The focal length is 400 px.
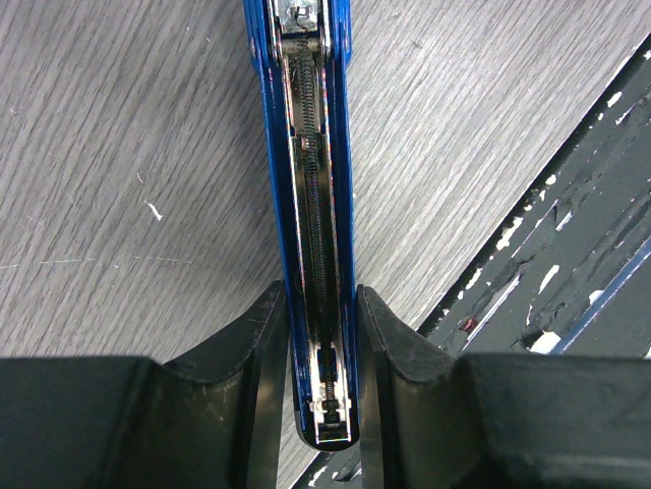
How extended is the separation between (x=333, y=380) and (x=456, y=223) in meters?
0.077

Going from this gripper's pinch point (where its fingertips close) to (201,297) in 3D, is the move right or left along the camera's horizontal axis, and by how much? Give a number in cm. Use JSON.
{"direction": "left", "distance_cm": 4.6}

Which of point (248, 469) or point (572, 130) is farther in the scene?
point (572, 130)

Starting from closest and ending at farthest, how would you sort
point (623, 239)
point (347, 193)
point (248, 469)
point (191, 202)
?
point (248, 469), point (347, 193), point (191, 202), point (623, 239)

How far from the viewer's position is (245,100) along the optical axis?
133mm

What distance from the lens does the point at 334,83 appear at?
110mm

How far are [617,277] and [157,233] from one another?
0.641 ft

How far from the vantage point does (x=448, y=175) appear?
15.1 centimetres

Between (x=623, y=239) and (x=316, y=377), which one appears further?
(x=623, y=239)

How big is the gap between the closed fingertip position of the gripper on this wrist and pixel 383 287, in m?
0.029

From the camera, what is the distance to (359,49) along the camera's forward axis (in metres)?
0.132

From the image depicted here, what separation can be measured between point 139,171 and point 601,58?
171 mm

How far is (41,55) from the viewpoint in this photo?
121 millimetres

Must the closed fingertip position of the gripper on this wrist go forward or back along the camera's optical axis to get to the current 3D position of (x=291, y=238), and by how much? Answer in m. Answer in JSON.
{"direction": "back", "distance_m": 0.024}

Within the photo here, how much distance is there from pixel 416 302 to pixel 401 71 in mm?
90

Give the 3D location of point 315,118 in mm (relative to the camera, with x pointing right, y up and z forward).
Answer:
(-3, 36, 114)

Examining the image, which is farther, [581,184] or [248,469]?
[581,184]

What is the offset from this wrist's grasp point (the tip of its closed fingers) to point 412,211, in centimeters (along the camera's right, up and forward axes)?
(3.6, 3.0, 0.4)

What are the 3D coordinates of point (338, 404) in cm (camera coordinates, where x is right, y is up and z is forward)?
(0.4, -5.6, 14.1)

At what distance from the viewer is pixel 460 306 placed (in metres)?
0.171

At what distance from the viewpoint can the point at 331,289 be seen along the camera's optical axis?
0.425 ft

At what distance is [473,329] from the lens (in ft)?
0.576

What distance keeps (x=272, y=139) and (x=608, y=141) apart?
0.438ft

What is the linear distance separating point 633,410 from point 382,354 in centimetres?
5.3

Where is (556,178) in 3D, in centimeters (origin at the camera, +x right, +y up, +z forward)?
(9.2, 2.7, 15.8)

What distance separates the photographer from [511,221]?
161mm

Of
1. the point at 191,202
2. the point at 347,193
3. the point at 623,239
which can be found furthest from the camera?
the point at 623,239
